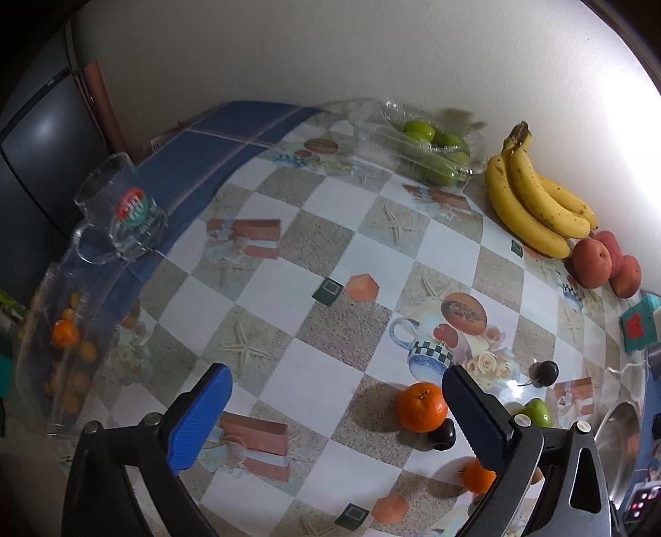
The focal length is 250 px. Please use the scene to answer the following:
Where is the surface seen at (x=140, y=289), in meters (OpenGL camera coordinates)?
(-0.221, 0.002, -0.227)

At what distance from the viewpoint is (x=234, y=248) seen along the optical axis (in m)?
0.251

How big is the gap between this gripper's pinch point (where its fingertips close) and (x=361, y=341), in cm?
8.6

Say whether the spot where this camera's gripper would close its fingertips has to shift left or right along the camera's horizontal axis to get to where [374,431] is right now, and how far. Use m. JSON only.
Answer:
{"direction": "right", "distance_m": 0.032}

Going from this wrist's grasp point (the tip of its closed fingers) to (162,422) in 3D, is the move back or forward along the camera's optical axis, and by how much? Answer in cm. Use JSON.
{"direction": "back", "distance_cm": 7.0}

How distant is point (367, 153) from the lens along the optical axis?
1.069ft

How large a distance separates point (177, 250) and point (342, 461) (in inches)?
10.76

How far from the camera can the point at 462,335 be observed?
0.216 meters

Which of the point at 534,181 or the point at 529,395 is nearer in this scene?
the point at 529,395

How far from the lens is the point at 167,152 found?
34.7 cm

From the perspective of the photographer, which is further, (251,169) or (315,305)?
(251,169)

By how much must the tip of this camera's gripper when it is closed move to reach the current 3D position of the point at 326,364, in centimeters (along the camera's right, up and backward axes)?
(-0.7, -2.6, -7.4)

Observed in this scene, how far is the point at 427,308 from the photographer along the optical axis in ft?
0.745

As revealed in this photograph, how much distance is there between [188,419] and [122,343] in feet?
0.739

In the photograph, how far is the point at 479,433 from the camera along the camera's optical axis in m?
0.071

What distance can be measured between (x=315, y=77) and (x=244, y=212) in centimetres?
31.9

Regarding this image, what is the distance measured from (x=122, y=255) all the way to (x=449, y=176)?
1.395ft

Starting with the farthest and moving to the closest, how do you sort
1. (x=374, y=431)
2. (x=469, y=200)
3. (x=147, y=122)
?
(x=147, y=122), (x=469, y=200), (x=374, y=431)

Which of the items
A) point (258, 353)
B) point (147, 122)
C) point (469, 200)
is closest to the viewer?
point (258, 353)

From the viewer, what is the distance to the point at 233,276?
0.237 m

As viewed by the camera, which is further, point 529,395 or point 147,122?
point 147,122

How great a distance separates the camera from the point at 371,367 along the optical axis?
0.204m

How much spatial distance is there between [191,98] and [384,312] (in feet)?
2.399

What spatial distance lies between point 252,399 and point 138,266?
8.40 inches

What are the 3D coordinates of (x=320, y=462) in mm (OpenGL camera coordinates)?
(-11, -135, -169)

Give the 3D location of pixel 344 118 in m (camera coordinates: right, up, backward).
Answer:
(0.017, 0.307, -0.376)

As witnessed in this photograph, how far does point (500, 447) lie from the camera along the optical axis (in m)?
0.057
